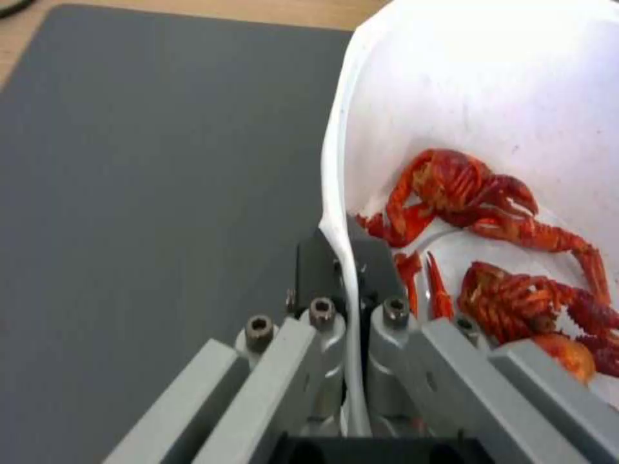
<question>Depth of the surface at (385, 83) from the viewer? Measure in cm.</question>
<answer>17.5 centimetres</answer>
<question>What distance separates the surface at (457, 209) from the surface at (469, 89)? Measure in cm.</question>
<answer>5.6 centimetres</answer>
<question>In the actual world, the surface at (385, 83) is how far from the surface at (420, 338)? Measure in cm.</question>
<answer>12.4 centimetres</answer>
<question>Need the farther of the surface at (39, 242) and the surface at (420, 338) from the camera.</question>
<answer>the surface at (39, 242)</answer>
<question>Need to know the nearer one: the surface at (105, 86) or the surface at (571, 265).</question>
<answer>the surface at (571, 265)</answer>
